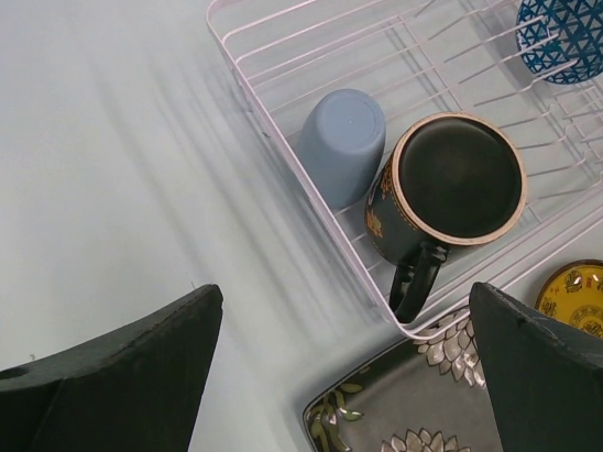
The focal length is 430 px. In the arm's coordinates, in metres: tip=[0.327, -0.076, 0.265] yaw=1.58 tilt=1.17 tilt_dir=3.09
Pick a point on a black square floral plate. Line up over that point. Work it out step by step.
Black square floral plate: at (403, 432)
Where the gripper would land: (308, 339)
Offset right in the picture ≈ 0.084 m
Offset up in the picture ≈ -0.080 m
Picture right, in the arm's axes = (cos(yaw), sin(yaw)) = (cos(1.58), sin(1.58)) = (-0.009, 1.000)
Picture up, in the arm's axes = (-sin(yaw), cos(yaw)) = (-1.000, -0.009)
Move = offset right * picture right + offset up * picture up = 0.084 * (-0.009, 1.000) + (-0.080) * (-1.000, -0.009) = (0.079, 0.085) m
Target = tip + move = (0.327, -0.076) + (0.079, 0.085) = (0.406, 0.009) m
Distance to move = sqrt(0.079^2 + 0.085^2) = 0.116 m
Already lined up (within 0.02 m)? 0.116 >= 0.02, so no
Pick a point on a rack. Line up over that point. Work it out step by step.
Rack: at (427, 44)
Where the gripper would land: (308, 339)
Offset right in the picture ≈ 0.126 m
Offset up in the picture ≈ 0.330 m
Picture right, in the arm's axes = (cos(yaw), sin(yaw)) = (cos(1.58), sin(1.58)) = (-0.009, 1.000)
Picture up, in the arm's axes = (-sin(yaw), cos(yaw)) = (-1.000, -0.009)
Move = offset right * picture right + offset up * picture up = 0.126 * (-0.009, 1.000) + 0.330 * (-1.000, -0.009) = (-0.331, 0.123) m
Target = tip + move = (0.327, -0.076) + (-0.331, 0.123) = (-0.004, 0.047) m
Distance to move = sqrt((-0.331)^2 + 0.123^2) = 0.353 m
Already lined up (within 0.02 m)? 0.353 >= 0.02, so no
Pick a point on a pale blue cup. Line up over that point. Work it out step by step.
Pale blue cup: at (339, 149)
Where the gripper would land: (308, 339)
Offset right in the picture ≈ 0.012 m
Offset up in the picture ≈ 0.124 m
Picture right, in the arm's axes = (cos(yaw), sin(yaw)) = (cos(1.58), sin(1.58)) = (-0.009, 1.000)
Picture up, in the arm's axes = (-sin(yaw), cos(yaw)) = (-1.000, -0.009)
Move = offset right * picture right + offset up * picture up = 0.012 * (-0.009, 1.000) + 0.124 * (-1.000, -0.009) = (-0.124, 0.011) m
Target = tip + move = (0.327, -0.076) + (-0.124, 0.011) = (0.203, -0.065) m
Distance to move = sqrt((-0.124)^2 + 0.011^2) = 0.124 m
Already lined up (within 0.02 m)? 0.124 >= 0.02, so no
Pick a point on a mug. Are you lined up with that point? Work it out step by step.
Mug: at (449, 190)
Where the gripper would land: (308, 339)
Offset right in the picture ≈ 0.092 m
Offset up in the picture ≈ 0.097 m
Picture right, in the arm's axes = (cos(yaw), sin(yaw)) = (cos(1.58), sin(1.58)) = (-0.009, 1.000)
Picture up, in the arm's axes = (-sin(yaw), cos(yaw)) = (-1.000, -0.009)
Move = offset right * picture right + offset up * picture up = 0.092 * (-0.009, 1.000) + 0.097 * (-1.000, -0.009) = (-0.098, 0.091) m
Target = tip + move = (0.327, -0.076) + (-0.098, 0.091) = (0.229, 0.015) m
Distance to move = sqrt((-0.098)^2 + 0.091^2) = 0.134 m
Lined up (within 0.02 m)? 0.134 >= 0.02, so no
